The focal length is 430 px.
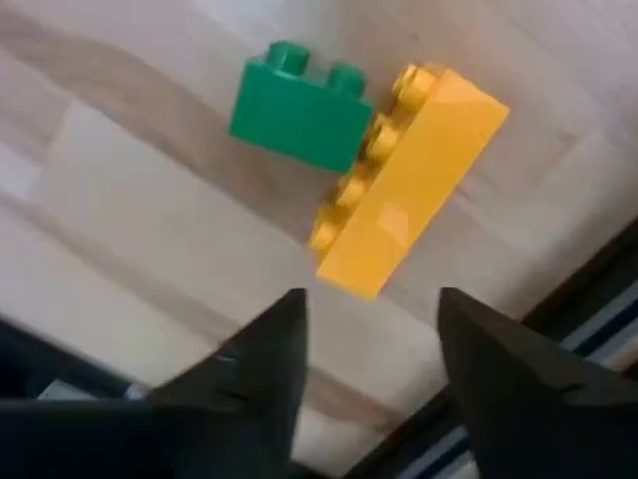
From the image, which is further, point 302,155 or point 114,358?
point 114,358

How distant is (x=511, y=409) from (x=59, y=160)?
0.159m

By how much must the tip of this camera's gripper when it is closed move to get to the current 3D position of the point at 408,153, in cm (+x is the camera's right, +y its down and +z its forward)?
(0.7, -4.1, 0.3)

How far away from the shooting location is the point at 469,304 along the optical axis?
9.3cm

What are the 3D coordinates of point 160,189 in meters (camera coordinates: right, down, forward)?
(-0.056, -0.018, 0.157)

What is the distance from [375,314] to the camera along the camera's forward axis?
0.176m

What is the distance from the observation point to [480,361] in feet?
0.266

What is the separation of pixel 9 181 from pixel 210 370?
0.140m

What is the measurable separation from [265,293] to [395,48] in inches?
4.01

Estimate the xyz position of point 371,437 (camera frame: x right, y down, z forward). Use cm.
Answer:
(2.6, 9.7, 21.0)

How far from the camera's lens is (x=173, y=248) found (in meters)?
0.168

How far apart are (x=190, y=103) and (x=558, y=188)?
127 millimetres

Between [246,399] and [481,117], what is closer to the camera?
[246,399]

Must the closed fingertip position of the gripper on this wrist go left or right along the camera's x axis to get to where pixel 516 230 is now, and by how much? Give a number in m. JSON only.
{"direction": "right", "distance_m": 0.055}

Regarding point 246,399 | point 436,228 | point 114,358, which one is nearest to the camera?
point 246,399

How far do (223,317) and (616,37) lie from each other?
16.9cm

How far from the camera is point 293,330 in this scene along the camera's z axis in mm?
83

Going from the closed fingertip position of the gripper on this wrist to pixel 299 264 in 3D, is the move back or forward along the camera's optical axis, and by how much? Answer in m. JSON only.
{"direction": "forward", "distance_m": 0.059}

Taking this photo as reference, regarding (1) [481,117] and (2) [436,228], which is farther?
(2) [436,228]

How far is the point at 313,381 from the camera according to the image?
196 millimetres

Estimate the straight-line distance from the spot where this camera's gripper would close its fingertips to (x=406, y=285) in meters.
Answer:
0.062

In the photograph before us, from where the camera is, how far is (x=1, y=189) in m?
0.162

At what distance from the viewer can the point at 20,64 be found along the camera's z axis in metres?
0.141

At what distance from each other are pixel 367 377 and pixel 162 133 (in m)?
0.130

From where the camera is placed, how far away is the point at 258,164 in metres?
0.150

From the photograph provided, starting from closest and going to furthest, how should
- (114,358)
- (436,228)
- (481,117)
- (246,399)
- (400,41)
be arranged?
(246,399), (481,117), (400,41), (436,228), (114,358)

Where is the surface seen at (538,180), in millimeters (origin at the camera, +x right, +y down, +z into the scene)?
(76, -20, 144)
